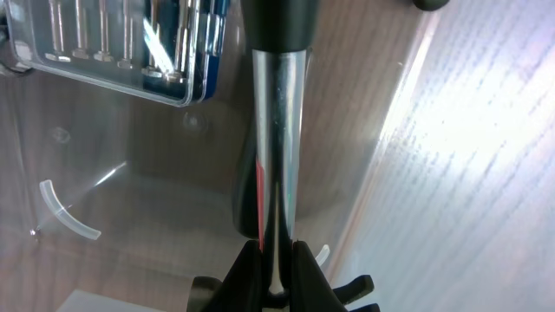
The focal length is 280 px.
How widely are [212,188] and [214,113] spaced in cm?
3.6

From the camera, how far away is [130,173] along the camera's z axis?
0.439ft

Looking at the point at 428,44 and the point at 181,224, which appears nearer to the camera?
the point at 428,44

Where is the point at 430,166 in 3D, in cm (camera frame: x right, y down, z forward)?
(6.5, 0.5, 12.1)

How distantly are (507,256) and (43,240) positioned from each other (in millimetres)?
242

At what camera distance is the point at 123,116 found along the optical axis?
0.124 m

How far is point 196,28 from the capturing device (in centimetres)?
9.2

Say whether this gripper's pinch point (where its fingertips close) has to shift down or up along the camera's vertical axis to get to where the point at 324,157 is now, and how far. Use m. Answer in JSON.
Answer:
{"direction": "up", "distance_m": 0.033}

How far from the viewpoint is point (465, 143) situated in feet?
0.381

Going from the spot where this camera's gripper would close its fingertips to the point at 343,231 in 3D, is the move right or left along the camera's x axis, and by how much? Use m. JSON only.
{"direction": "right", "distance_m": 0.032}

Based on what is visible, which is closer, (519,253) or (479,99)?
(479,99)

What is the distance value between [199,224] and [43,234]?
0.296 ft

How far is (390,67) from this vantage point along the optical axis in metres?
0.108

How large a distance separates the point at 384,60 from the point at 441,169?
2.11 inches

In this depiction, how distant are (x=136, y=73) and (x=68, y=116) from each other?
2.18 inches

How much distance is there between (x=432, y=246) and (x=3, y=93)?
210 millimetres

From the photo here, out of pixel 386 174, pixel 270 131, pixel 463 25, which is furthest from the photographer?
pixel 386 174

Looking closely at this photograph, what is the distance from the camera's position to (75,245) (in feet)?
0.505

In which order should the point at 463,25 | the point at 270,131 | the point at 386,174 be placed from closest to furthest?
the point at 270,131, the point at 463,25, the point at 386,174

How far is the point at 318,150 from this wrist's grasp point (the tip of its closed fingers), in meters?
0.049

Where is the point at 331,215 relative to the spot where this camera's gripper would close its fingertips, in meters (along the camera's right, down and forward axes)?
(0.026, -0.006, 0.039)

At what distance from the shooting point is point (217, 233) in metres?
0.142

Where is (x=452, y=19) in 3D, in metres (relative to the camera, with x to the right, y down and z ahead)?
(0.062, -0.049, 0.101)

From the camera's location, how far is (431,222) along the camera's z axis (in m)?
0.131

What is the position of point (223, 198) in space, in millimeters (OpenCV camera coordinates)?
(-27, 20, 135)

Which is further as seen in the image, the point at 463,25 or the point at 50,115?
the point at 50,115

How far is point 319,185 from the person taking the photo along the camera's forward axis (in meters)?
0.129
